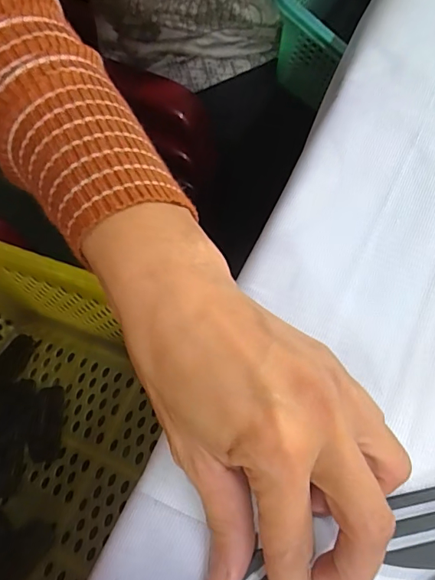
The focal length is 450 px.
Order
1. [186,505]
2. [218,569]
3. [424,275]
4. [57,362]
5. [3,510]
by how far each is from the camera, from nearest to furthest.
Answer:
[218,569], [186,505], [424,275], [3,510], [57,362]

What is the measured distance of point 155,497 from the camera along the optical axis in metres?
0.184

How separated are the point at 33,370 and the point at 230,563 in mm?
288

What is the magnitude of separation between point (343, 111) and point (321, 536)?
0.764 ft

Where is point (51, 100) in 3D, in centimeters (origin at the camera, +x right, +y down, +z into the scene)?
(-7.3, -8.3, 21.2)

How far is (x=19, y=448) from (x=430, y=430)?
12.40 inches

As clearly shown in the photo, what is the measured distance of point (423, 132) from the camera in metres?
0.266

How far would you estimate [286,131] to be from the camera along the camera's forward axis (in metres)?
0.524

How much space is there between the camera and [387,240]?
9.22 inches

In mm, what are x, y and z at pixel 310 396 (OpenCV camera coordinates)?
(31, 35, 143)

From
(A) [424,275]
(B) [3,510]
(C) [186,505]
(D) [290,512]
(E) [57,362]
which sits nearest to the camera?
(D) [290,512]

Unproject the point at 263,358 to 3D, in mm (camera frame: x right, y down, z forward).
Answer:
(16, 23, 150)

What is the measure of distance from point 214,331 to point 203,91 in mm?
430

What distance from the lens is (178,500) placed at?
18.3 cm

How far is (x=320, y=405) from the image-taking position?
14.2cm

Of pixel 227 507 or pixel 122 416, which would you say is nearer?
pixel 227 507

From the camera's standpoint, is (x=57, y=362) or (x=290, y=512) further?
(x=57, y=362)

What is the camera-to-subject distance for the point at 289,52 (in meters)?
0.477

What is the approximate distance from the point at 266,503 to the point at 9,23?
239 millimetres

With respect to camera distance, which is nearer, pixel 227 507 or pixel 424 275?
pixel 227 507

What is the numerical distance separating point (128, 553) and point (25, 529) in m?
0.204

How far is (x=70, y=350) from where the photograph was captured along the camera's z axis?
398 millimetres

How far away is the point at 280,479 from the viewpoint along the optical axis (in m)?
0.136
